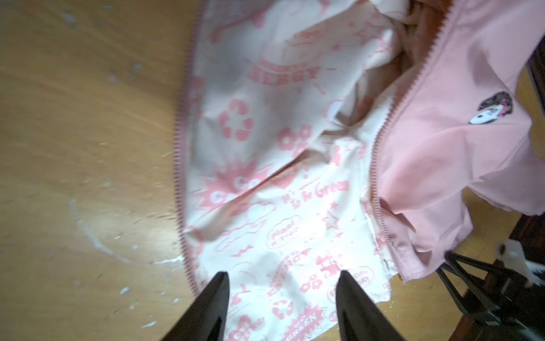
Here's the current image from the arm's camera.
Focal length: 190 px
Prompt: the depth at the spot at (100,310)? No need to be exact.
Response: 17 cm.

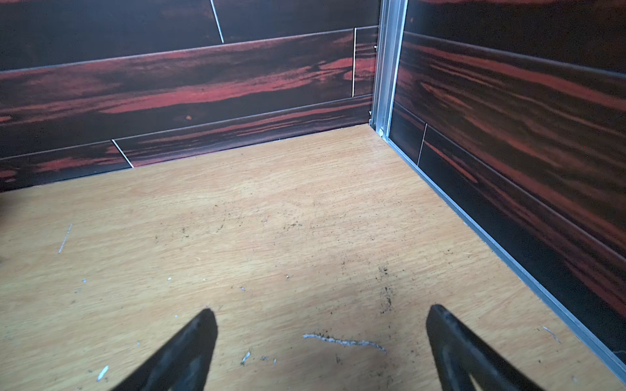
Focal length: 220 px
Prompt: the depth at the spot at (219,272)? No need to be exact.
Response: 22 cm.

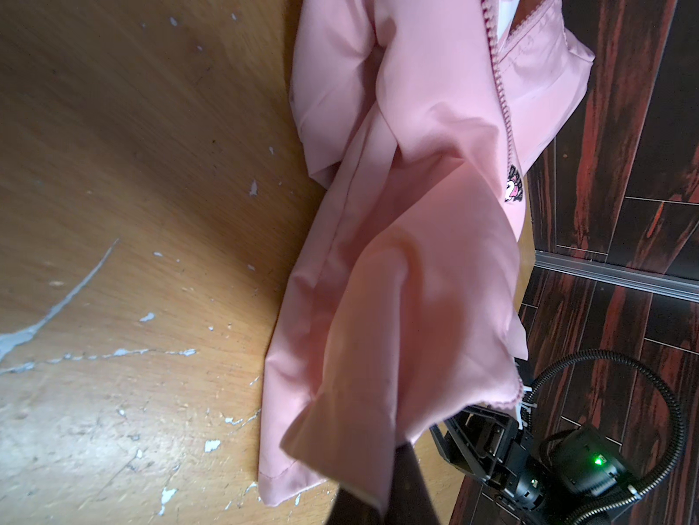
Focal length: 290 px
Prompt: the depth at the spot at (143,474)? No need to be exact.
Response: 15 cm.

